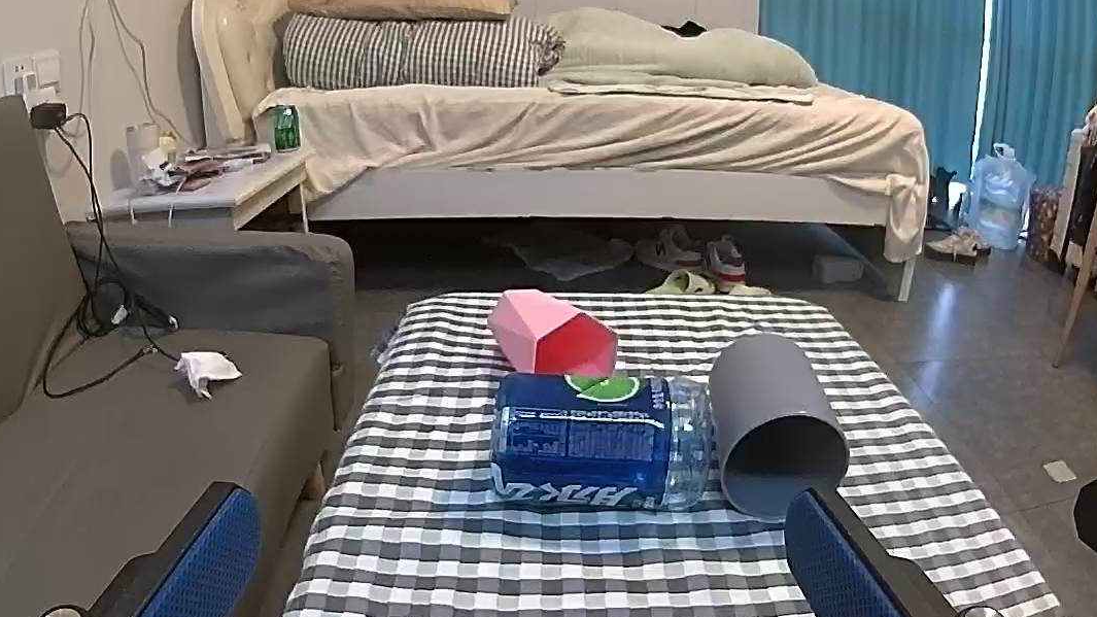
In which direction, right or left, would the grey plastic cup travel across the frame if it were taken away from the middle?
Right
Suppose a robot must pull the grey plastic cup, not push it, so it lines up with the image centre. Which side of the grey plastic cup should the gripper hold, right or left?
Left
